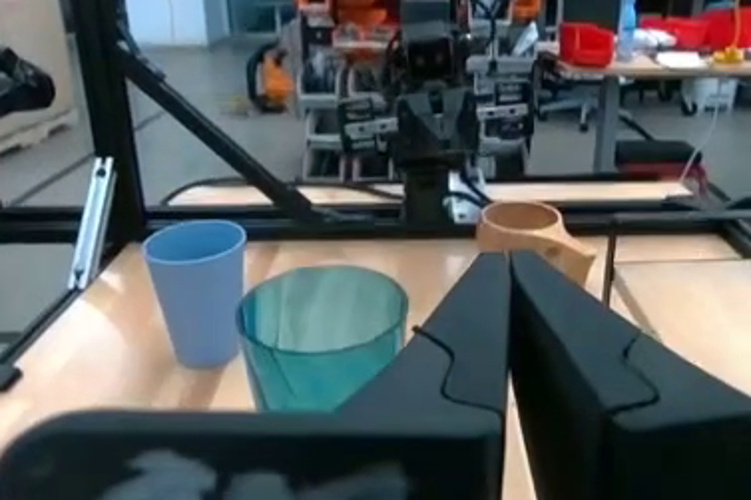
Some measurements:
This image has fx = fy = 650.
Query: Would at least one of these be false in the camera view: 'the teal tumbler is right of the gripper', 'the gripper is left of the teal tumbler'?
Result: yes
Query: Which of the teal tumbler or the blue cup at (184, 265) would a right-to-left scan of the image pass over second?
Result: the blue cup
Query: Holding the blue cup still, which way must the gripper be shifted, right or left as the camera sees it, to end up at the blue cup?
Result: left
